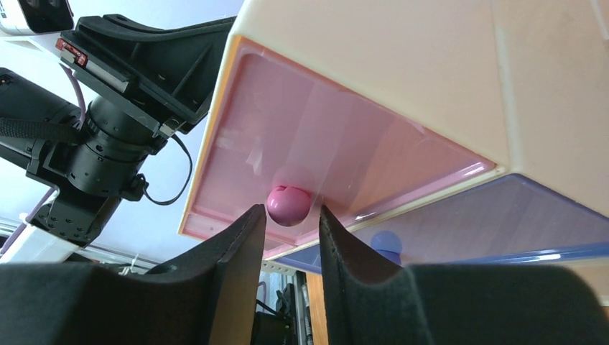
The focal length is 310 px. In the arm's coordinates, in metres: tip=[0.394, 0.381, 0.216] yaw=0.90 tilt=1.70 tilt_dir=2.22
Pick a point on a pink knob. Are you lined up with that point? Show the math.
Pink knob: at (288, 201)
Going straight down, the gripper lands at: (289, 211)
Offset right in the image ≈ 0.009 m
Offset up in the image ≈ -0.007 m (measured parallel to the ground, though from here the point appears above the landing spot)
Image right, in the arm's axes = (cos(yaw), sin(yaw)) = (cos(0.90), sin(0.90)) = (0.622, 0.783)
Image up, in the arm's axes = (-sin(yaw), cos(yaw)) = (-0.783, 0.622)
Move = offset right × image right + offset up × image up = 0.009 × (0.622, 0.783) + (-0.007) × (-0.783, 0.622) = (0.011, 0.003) m
New position = tip + move = (0.394, 0.381) + (0.011, 0.003) = (0.405, 0.384) m
Length of the move = √(0.011² + 0.003²) = 0.011 m
Lined up (within 0.02 m)? 0.011 < 0.02, so yes
